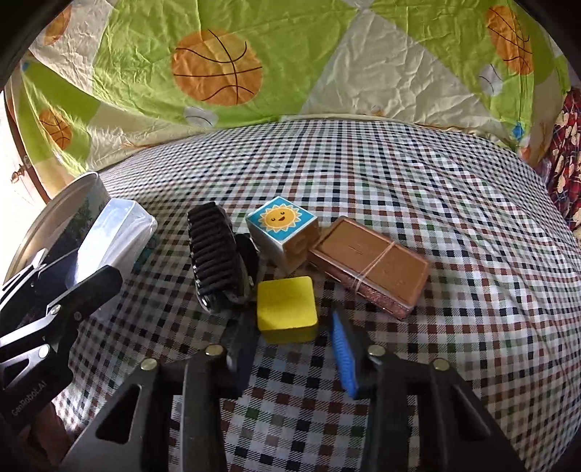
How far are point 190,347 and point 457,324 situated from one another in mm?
170

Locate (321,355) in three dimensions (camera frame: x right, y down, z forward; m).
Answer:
(0.016, 0.058, 0.111)

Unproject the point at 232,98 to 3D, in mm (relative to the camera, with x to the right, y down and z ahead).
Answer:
(-102, -256, 305)

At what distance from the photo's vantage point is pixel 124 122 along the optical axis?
1.065ft

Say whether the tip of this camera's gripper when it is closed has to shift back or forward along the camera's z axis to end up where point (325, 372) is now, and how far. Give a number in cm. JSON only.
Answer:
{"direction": "back", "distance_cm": 2.4}

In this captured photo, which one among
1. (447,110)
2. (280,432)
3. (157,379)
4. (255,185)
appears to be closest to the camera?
(157,379)

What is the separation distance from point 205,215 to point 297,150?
187 millimetres

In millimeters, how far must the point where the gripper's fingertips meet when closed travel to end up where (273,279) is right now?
30

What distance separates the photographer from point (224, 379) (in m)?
0.066

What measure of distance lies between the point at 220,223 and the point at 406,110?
363 millimetres

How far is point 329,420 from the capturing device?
0.286 feet

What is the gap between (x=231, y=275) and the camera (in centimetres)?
11.0

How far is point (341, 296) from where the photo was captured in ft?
0.439

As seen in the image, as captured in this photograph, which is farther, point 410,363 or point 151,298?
point 151,298

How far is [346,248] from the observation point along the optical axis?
136 millimetres

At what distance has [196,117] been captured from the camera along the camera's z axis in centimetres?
34.1

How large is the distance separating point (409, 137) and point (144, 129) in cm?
51.5

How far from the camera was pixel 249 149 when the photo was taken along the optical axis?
0.947 ft

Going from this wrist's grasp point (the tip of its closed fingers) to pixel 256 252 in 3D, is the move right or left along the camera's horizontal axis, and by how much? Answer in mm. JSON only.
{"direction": "left", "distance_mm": 25}

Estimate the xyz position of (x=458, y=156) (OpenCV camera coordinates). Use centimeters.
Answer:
(23.5, -13.3, 23.3)

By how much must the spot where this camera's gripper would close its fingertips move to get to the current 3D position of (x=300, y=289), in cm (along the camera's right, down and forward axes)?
(0.3, -1.6, -1.6)

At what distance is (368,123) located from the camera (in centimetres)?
31.5

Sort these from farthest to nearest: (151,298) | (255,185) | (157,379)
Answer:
(255,185), (151,298), (157,379)

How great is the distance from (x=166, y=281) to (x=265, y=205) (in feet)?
0.324

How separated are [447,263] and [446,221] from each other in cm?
4.9

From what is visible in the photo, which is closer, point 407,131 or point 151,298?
point 151,298
